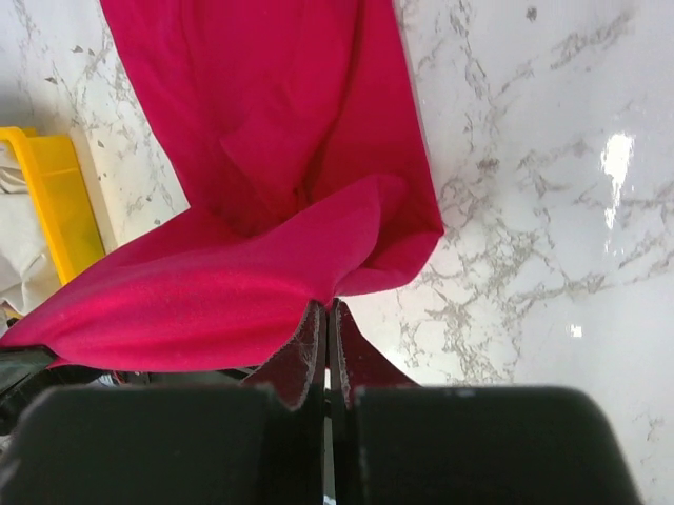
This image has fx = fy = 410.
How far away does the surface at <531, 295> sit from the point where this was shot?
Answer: 27 cm from the camera.
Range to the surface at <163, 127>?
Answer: The depth is 36 cm.
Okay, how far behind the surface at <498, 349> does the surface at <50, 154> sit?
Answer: Around 14 cm deeper.
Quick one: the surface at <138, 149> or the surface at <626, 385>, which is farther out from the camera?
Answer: The more distant is the surface at <138, 149>.
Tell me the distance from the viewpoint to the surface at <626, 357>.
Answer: The camera is 26 cm from the surface at <626, 357>.
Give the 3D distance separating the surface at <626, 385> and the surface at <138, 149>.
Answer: The distance is about 45 cm.
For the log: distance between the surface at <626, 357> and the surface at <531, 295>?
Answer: Roughly 7 cm in a straight line.
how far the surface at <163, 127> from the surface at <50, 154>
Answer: 17 cm
